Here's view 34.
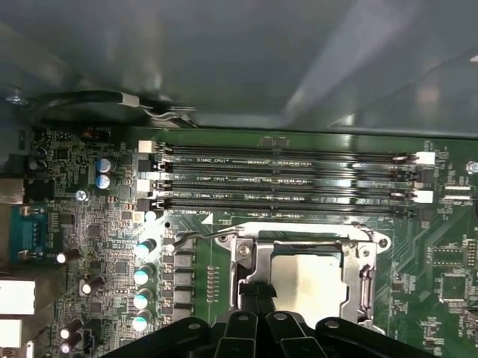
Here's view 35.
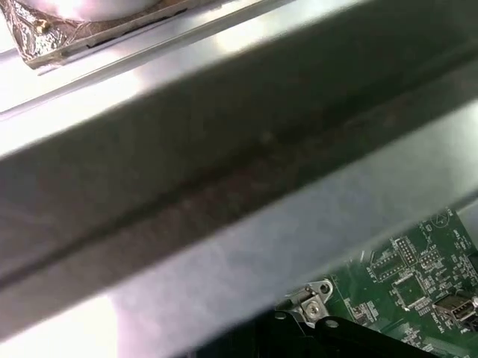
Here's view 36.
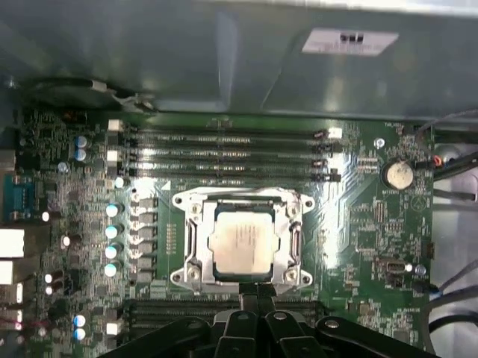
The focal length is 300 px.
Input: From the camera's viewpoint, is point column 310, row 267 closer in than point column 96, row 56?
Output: No
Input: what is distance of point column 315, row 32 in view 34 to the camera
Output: Maybe 67 millimetres.
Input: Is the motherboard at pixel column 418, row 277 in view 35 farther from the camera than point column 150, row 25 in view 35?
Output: No
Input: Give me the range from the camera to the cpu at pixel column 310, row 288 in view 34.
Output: Estimated at 168 millimetres.
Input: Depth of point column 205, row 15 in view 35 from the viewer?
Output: It's roughly 213 millimetres from the lens.
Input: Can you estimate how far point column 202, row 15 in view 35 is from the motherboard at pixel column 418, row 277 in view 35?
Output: About 227 millimetres, straight-line.
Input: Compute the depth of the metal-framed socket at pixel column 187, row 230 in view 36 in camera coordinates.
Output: Close to 212 millimetres.
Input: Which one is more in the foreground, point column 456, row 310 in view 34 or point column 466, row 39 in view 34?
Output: Point column 466, row 39 in view 34, by the look of it.
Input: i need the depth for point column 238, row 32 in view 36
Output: It's about 105 millimetres away.
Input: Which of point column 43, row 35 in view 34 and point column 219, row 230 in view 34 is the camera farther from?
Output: Point column 219, row 230 in view 34 is farther.
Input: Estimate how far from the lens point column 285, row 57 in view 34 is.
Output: 82 millimetres.
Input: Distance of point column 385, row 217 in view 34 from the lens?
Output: Depth: 176 millimetres.
